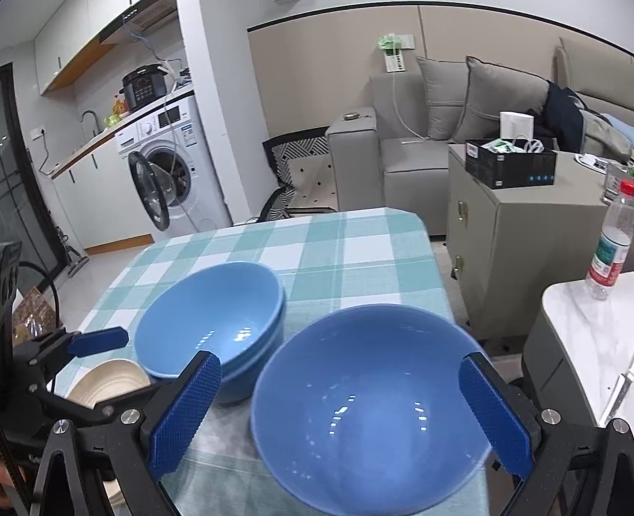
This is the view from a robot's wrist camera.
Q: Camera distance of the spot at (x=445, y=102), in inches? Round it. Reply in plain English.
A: From the viewpoint of this photo, the spot at (x=445, y=102) is 47 in away.
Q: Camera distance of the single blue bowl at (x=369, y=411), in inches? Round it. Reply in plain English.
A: From the viewpoint of this photo, the single blue bowl at (x=369, y=411) is 9 in away.
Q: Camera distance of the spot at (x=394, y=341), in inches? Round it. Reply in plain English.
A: From the viewpoint of this photo, the spot at (x=394, y=341) is 9 in away.
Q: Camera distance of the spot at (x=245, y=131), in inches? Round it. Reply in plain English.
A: From the viewpoint of this photo, the spot at (x=245, y=131) is 58 in away.
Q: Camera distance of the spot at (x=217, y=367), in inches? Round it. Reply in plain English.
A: From the viewpoint of this photo, the spot at (x=217, y=367) is 4 in away.
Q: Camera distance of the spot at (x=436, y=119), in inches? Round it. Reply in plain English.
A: From the viewpoint of this photo, the spot at (x=436, y=119) is 50 in away.
